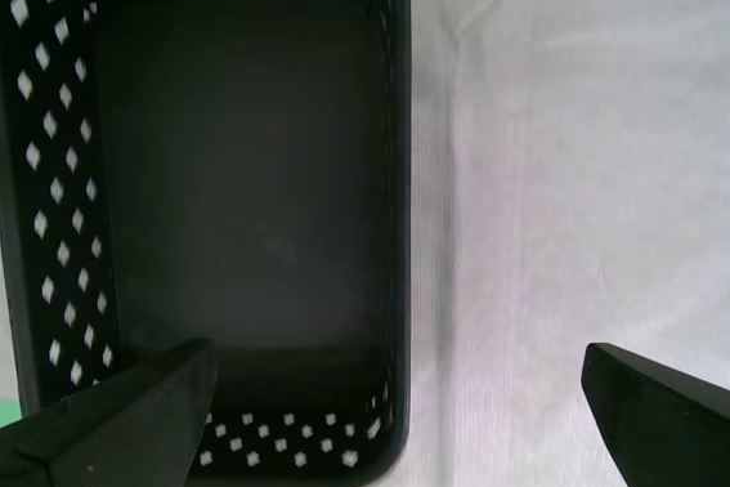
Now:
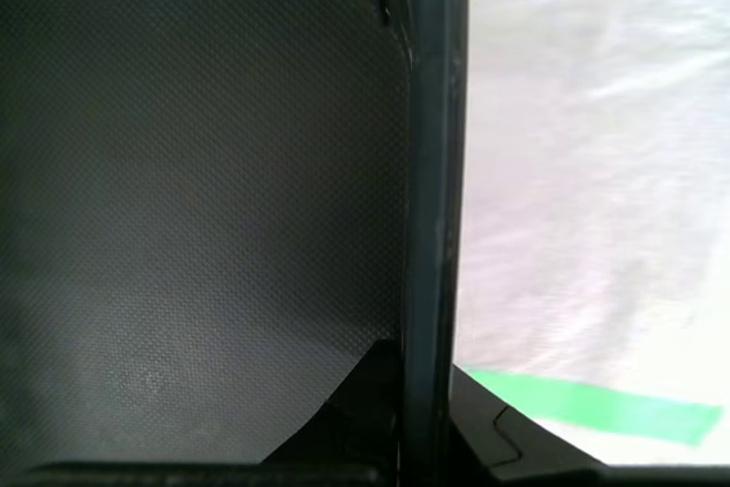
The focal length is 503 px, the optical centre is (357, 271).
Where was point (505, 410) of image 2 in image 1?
on the gripper
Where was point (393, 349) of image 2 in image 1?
on the gripper
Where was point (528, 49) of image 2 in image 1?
out of view
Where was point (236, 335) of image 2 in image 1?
out of view
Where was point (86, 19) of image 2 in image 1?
out of view
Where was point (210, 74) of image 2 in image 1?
out of view
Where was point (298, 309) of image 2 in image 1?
out of view
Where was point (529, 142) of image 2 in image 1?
out of view
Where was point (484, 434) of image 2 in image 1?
on the gripper
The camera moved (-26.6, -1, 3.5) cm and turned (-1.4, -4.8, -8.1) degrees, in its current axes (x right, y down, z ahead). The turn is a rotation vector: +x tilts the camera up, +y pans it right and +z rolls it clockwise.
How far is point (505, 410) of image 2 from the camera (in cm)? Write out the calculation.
Same point in image 1: it moves with the camera, so can't triangulate
Depth by eye ~ 7.3 cm
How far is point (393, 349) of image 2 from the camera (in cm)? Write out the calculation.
Same point in image 1: it moves with the camera, so can't triangulate
Depth by eye ~ 10.0 cm
